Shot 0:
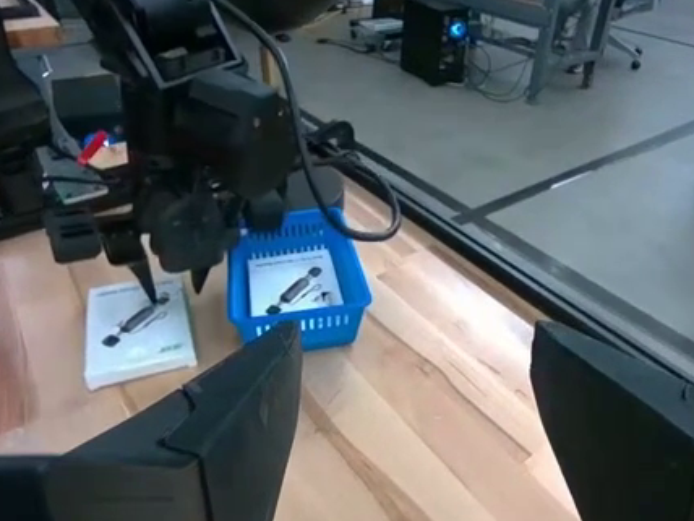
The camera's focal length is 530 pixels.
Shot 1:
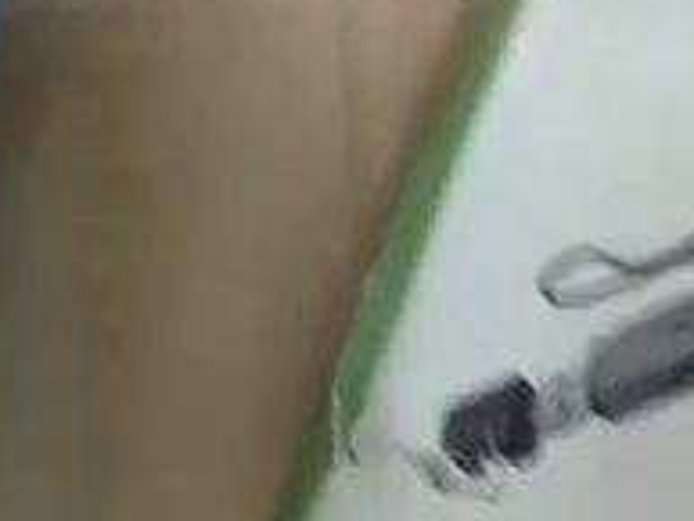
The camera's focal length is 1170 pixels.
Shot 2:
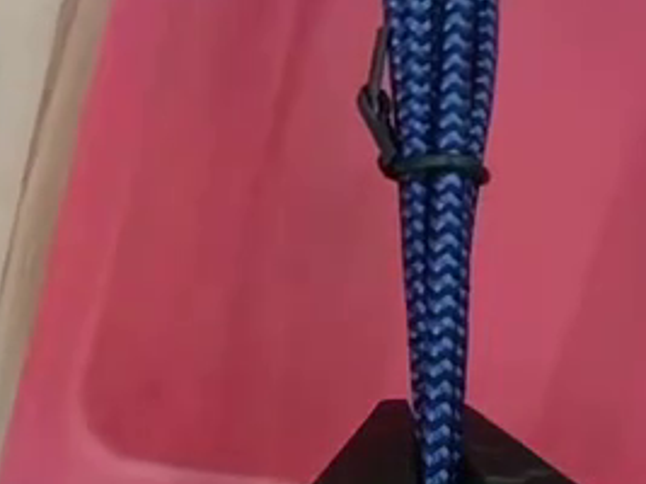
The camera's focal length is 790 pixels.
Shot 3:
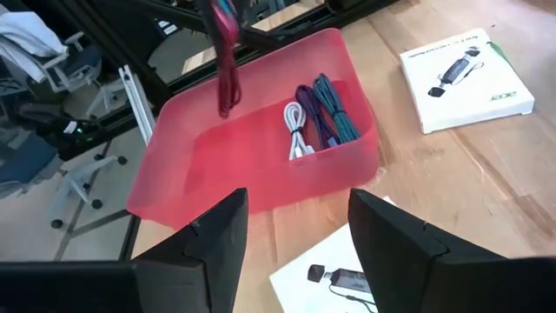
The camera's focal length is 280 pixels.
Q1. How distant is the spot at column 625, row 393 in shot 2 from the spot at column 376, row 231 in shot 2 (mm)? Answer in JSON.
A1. {"result_mm": 83}

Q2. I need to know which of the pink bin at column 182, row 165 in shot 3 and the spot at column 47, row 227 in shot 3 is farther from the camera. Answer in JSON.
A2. {"result": "spot at column 47, row 227 in shot 3"}

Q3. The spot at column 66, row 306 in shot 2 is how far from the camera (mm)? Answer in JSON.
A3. {"result_mm": 162}

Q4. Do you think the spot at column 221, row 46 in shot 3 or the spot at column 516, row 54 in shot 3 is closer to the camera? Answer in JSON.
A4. {"result": "spot at column 221, row 46 in shot 3"}

